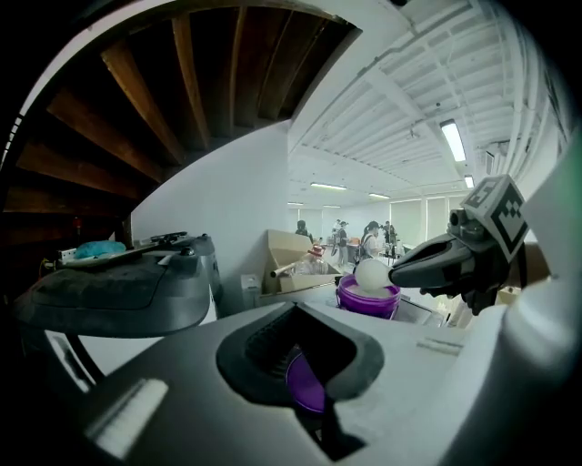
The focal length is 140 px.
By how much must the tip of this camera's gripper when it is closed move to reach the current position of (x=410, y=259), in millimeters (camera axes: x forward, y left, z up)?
(40, -151, 18)

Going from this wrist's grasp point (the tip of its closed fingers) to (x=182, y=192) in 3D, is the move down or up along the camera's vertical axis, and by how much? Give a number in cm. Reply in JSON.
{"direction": "up", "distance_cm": 45.5}

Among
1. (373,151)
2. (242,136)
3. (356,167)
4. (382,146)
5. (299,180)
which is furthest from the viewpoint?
(299,180)

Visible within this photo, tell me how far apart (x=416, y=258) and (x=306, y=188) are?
14.583 feet

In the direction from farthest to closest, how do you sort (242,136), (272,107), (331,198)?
(331,198) → (242,136) → (272,107)

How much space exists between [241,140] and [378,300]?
5.515ft

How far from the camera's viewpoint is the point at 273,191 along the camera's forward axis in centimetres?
148.8

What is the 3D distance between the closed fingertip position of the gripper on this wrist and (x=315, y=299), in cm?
50.3

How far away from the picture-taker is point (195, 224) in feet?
3.901

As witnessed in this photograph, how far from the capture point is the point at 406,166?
2.370 metres

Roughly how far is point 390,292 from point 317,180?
12.966 feet

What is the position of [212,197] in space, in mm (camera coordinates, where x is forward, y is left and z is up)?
(1225, 787, 365)

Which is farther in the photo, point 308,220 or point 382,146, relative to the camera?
point 308,220

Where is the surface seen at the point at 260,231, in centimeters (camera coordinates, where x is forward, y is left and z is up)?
(147.0, 34.2, 2.5)

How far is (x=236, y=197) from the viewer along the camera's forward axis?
4.350ft

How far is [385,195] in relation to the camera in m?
4.424

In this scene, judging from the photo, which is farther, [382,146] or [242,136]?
[382,146]

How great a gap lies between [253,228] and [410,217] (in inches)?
212.84

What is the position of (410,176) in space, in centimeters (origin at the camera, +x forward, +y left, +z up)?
(284.8, -316.8, 154.9)

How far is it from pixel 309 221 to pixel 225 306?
455.2cm

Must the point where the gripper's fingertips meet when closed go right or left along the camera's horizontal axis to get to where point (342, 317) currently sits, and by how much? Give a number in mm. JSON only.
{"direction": "right", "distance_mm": 22}

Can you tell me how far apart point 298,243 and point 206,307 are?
4.265ft

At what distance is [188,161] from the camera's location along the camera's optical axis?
105.5 cm

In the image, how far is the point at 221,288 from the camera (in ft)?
3.305

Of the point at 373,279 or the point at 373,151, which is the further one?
the point at 373,151

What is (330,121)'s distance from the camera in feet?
4.978

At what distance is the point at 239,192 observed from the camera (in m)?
1.329
